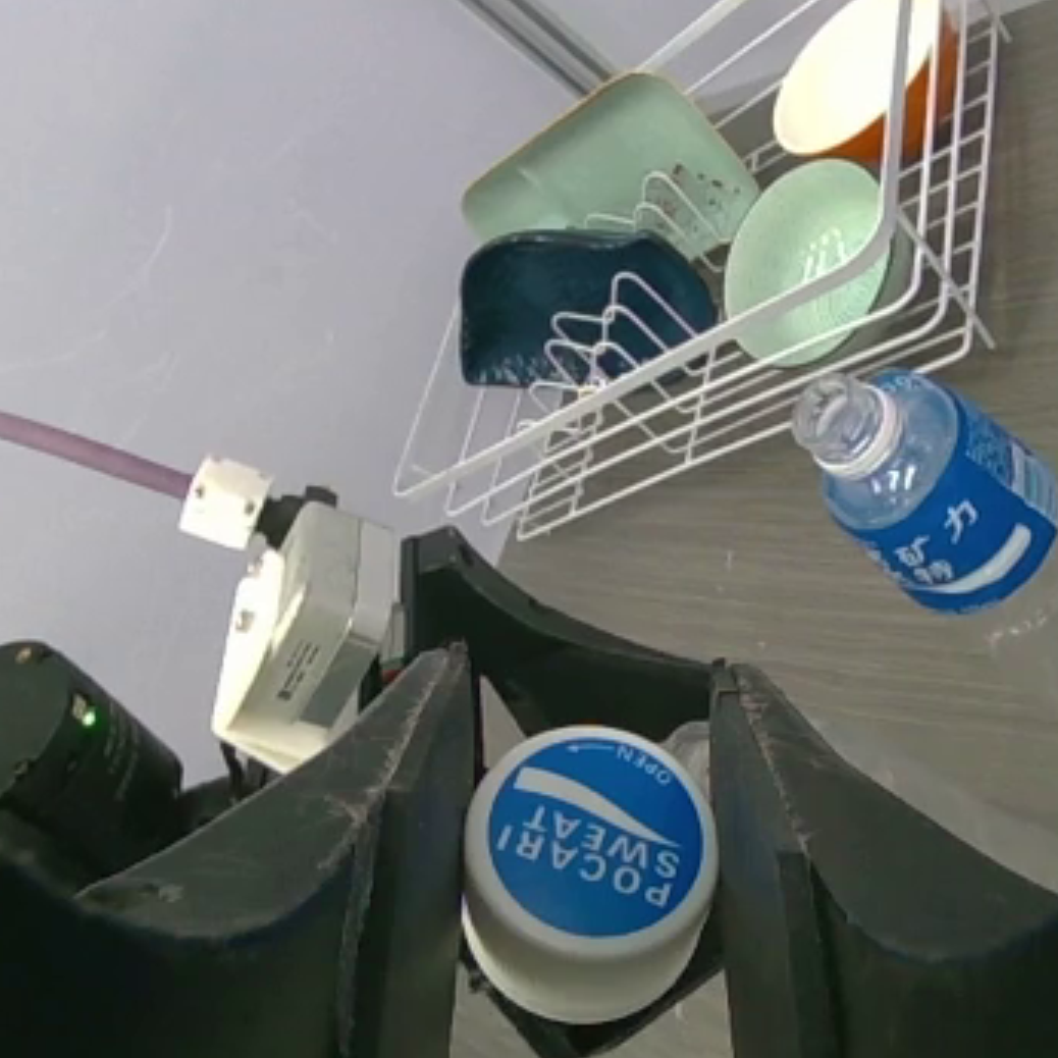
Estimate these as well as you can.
Question: how wide the held cap seen at (591, 869) is in cm?
Answer: 2.7

Question: Depth-wise, the labelled bottle seen at (973, 533) or the held cap seen at (591, 869): which comes first?
Answer: held cap

Question: How far apart, point to point, are the held cap seen at (591, 869) and the labelled bottle seen at (973, 533) in cm?
Answer: 29.5

